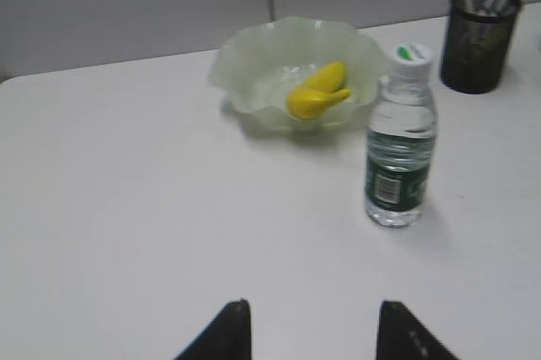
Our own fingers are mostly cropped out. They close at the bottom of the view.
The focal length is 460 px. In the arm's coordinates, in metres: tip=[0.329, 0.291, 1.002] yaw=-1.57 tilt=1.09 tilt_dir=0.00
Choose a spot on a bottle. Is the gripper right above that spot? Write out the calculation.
Bottle: at (399, 152)
Where the gripper would land: below the image
Gap right in the image ≈ 0.074 m
Gap up in the image ≈ 0.238 m
Image right, in the arm's axes = (cos(yaw), sin(yaw)) = (cos(-1.57), sin(-1.57)) = (0.001, -1.000)
Image up, in the arm's axes = (-sin(yaw), cos(yaw)) = (1.000, 0.001)
Move = gap right · image right + gap up · image up = 0.074 · (0.001, -1.000) + 0.238 · (1.000, 0.001) = (0.238, -0.074) m
Goal = tip + move = (0.329, 0.291) + (0.238, -0.074) = (0.567, 0.217) m
Distance to move = √(0.238² + (-0.074)²) = 0.249 m
Lined up (within 0.02 m)? 0.249 ≥ 0.02, so no
